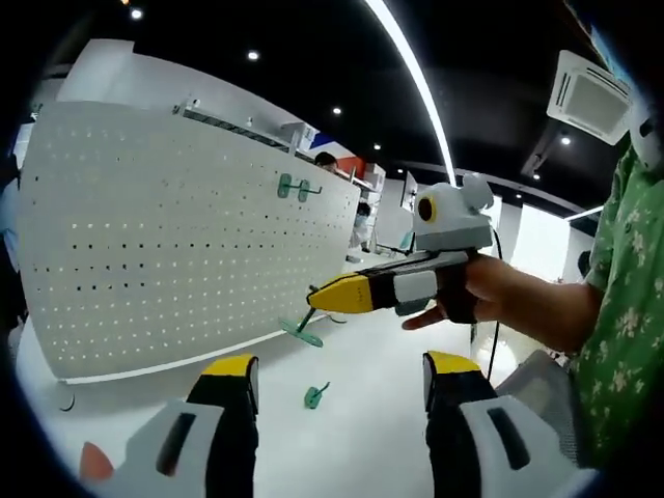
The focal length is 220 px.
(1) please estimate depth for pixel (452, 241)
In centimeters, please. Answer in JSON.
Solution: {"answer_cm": 17}
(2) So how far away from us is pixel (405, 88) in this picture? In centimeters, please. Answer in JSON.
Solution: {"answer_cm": 222}
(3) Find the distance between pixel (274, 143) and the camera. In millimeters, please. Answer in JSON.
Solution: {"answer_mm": 2460}
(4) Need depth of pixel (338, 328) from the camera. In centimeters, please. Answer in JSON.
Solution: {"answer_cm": 56}
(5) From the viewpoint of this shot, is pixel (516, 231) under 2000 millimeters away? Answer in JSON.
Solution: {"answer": false}
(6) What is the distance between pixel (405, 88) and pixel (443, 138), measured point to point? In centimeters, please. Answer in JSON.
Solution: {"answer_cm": 95}
